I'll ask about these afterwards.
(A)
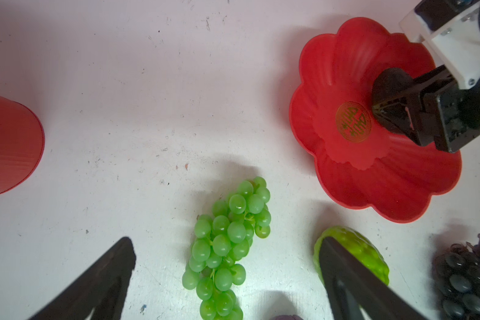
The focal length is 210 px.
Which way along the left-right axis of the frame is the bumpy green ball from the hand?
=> right
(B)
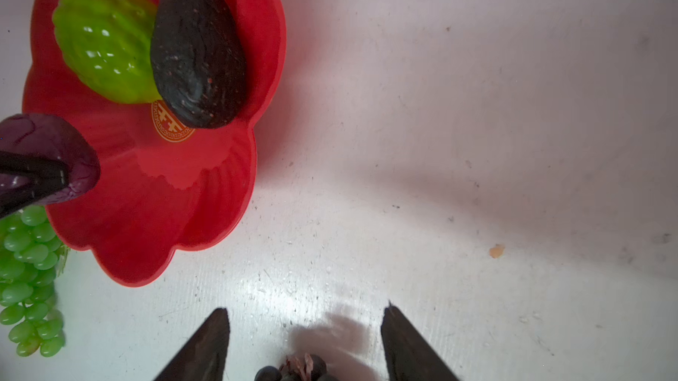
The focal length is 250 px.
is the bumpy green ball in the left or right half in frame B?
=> left
